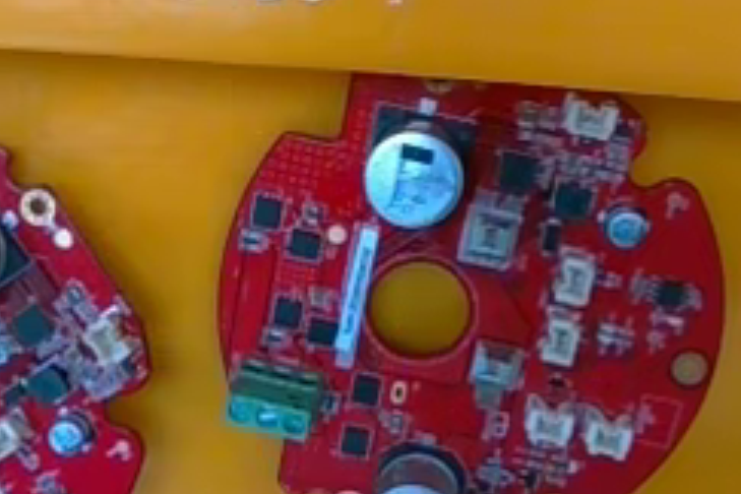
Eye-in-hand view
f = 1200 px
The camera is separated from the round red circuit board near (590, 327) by eight inches.
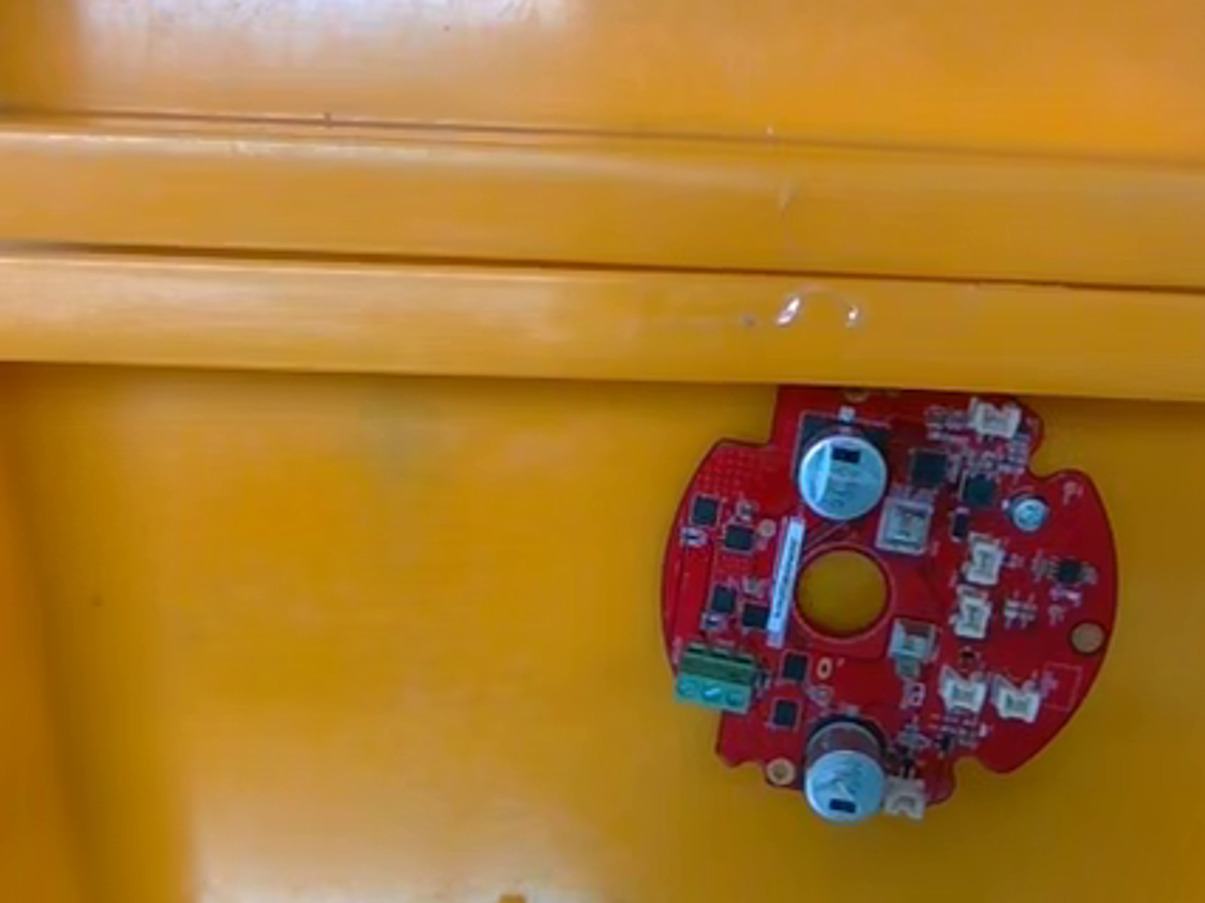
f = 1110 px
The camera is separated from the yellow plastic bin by nine inches.
